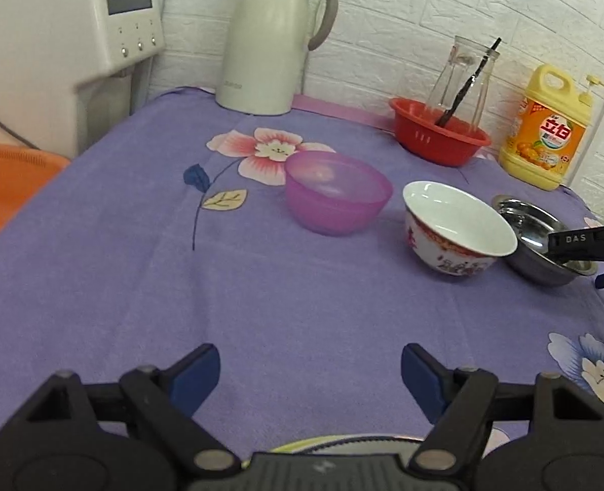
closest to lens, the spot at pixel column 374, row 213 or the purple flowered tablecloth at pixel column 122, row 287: The purple flowered tablecloth at pixel column 122, row 287
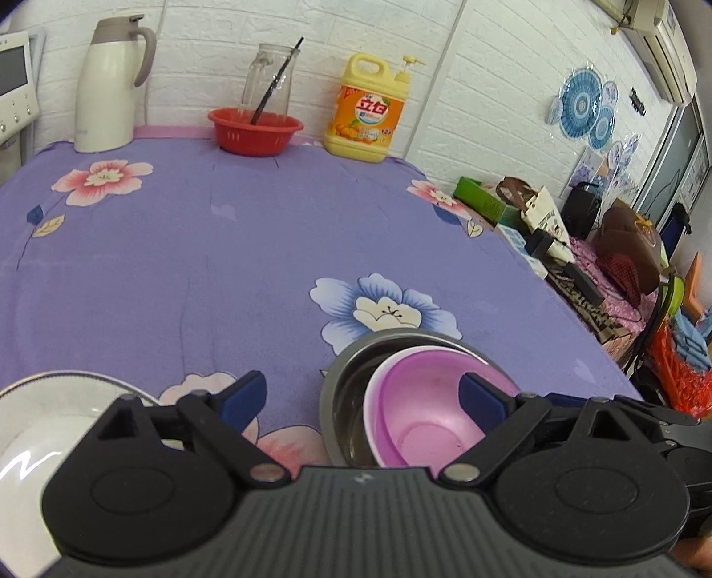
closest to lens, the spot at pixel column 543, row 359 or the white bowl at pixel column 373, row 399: The white bowl at pixel column 373, row 399
